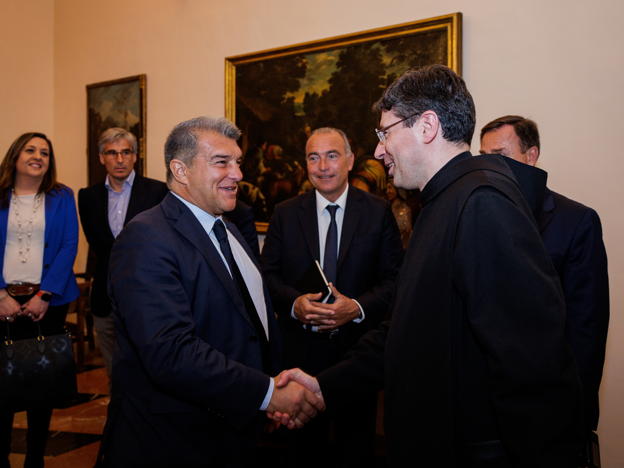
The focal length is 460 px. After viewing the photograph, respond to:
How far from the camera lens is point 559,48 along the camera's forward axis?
128 inches

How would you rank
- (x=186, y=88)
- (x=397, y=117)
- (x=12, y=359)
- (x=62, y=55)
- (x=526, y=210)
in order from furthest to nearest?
(x=62, y=55), (x=186, y=88), (x=12, y=359), (x=397, y=117), (x=526, y=210)

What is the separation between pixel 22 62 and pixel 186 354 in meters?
6.54

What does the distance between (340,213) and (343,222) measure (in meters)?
0.09

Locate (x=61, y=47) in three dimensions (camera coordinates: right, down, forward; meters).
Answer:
(-3.61, -2.69, 6.53)

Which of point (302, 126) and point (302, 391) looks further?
point (302, 126)

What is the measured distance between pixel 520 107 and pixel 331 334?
7.12ft

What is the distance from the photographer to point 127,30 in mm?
5783

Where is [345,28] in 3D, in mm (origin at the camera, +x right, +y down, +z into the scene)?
(297, -1857, 4177)

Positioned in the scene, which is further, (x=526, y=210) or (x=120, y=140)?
(x=120, y=140)

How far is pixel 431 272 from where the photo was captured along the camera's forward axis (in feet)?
4.29

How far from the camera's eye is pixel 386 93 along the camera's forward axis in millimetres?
1620

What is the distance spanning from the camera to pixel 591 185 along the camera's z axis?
3.18 m

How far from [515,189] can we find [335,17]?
348 cm

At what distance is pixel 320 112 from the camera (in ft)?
14.1

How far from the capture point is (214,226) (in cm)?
204

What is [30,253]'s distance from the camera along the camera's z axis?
3.16 metres

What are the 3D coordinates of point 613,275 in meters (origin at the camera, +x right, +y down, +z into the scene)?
(2.01, 0.27, 3.14)

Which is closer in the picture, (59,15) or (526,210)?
(526,210)

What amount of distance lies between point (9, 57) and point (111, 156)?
398 centimetres

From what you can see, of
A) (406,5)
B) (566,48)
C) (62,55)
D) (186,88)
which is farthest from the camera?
(62,55)

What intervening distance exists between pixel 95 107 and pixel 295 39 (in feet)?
10.5

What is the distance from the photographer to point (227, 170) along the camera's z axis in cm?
205
